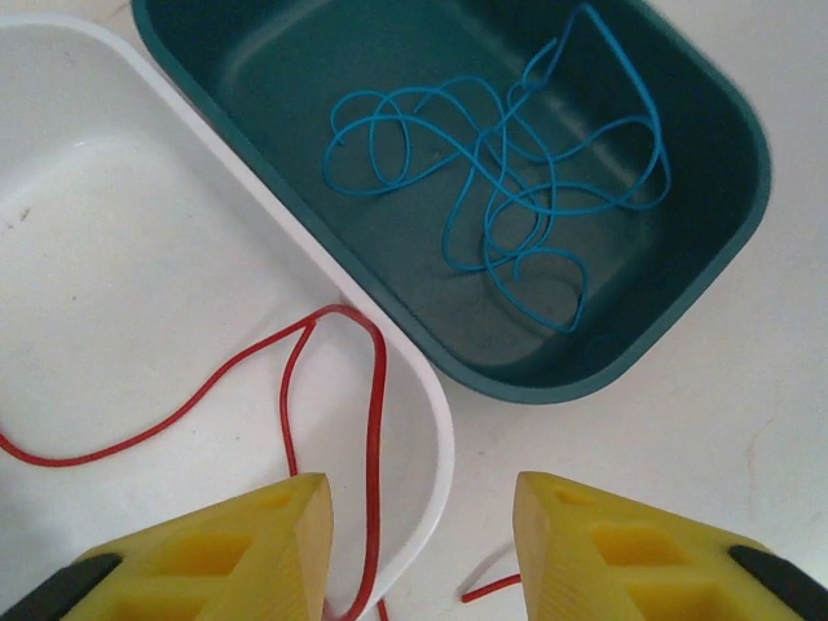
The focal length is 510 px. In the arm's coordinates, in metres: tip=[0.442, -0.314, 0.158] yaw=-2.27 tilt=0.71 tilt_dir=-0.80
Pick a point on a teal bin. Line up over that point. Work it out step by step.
Teal bin: pixel (705, 277)
Where the gripper would land: (400, 471)
Gap right in the picture ≈ 0.109 m
Gap up in the picture ≈ 0.067 m
Picture right, in the arm's axes = (cos(yaw), sin(yaw)) = (cos(-2.27), sin(-2.27)) = (-0.644, -0.765)
Picture up, in the arm's axes = (-sin(yaw), cos(yaw)) = (0.765, -0.644)
Move = gap right × picture right + gap up × picture up = 0.109 × (-0.644, -0.765) + 0.067 × (0.765, -0.644) = (-0.019, -0.127) m
New position = tip + move = (0.442, -0.314) + (-0.019, -0.127) = (0.423, -0.441) m
Distance to move = √((-0.019)² + (-0.127)²) = 0.128 m
Lined up before moving (within 0.02 m)? 0.128 ≥ 0.02, so no
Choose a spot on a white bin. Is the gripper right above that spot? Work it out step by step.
White bin: pixel (131, 233)
Where the gripper would land: (400, 471)
Gap right in the picture ≈ -0.124 m
Gap up in the picture ≈ 0.105 m
Picture right, in the arm's axes = (cos(yaw), sin(yaw)) = (cos(-2.27), sin(-2.27)) = (-0.644, -0.765)
Picture up, in the arm's axes = (-sin(yaw), cos(yaw)) = (0.765, -0.644)
Move = gap right × picture right + gap up × picture up = -0.124 × (-0.644, -0.765) + 0.105 × (0.765, -0.644) = (0.160, 0.027) m
New position = tip + move = (0.442, -0.314) + (0.160, 0.027) = (0.602, -0.287) m
Distance to move = √(0.160² + 0.027²) = 0.162 m
Lined up (within 0.02 m)? 0.162 ≥ 0.02, so no
